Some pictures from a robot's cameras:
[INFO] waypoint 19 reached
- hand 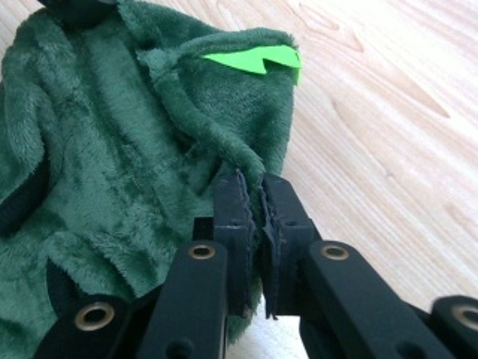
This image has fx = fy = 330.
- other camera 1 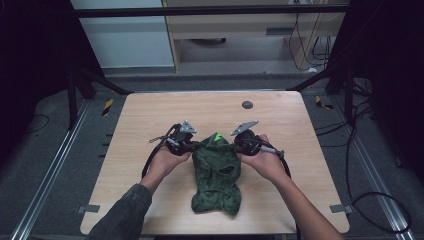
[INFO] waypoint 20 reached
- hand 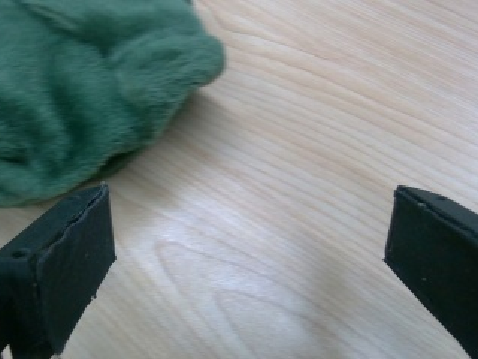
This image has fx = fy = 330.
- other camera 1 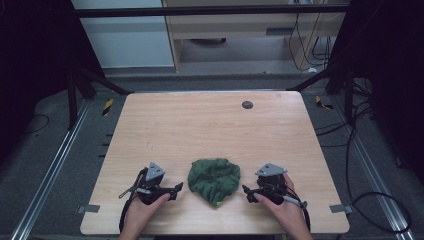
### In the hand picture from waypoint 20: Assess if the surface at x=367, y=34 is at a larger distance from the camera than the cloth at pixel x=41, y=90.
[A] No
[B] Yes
B

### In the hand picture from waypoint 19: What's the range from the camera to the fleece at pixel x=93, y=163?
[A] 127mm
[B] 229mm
A

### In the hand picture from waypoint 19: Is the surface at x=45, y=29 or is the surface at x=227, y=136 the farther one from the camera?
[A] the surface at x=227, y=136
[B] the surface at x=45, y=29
B

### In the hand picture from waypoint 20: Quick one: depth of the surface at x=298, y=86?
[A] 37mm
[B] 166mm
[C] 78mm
B

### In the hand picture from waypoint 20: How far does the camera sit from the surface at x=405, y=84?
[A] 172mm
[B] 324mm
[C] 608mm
A

